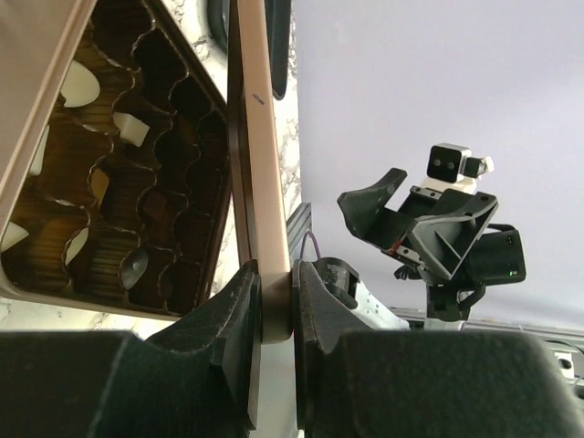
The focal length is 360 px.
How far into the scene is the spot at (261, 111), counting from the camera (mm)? Maybe 141 millimeters.
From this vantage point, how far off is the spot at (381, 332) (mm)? Approximately 35 millimeters.
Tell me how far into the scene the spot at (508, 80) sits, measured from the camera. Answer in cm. It's 67.0 centimeters away.
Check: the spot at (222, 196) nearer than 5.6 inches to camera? no
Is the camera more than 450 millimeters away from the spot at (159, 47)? no
